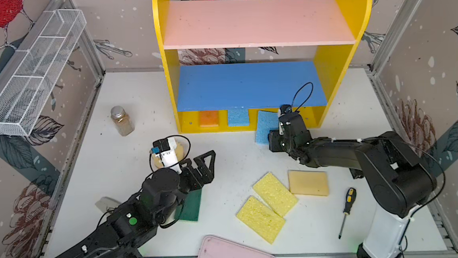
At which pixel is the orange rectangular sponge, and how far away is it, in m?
(208, 119), 1.045 m
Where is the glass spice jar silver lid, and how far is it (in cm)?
(124, 124), 98.3 cm
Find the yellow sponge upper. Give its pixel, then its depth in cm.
(270, 188), 88.8 cm
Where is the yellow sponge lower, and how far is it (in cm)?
(264, 221), 82.7 cm
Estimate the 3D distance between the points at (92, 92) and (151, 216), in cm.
80.1
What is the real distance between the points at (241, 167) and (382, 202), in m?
0.49
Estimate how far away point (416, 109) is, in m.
1.01
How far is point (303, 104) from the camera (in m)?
0.87
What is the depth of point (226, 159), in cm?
96.8
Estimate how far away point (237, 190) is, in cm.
90.2
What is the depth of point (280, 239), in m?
0.81
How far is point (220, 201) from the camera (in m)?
0.88
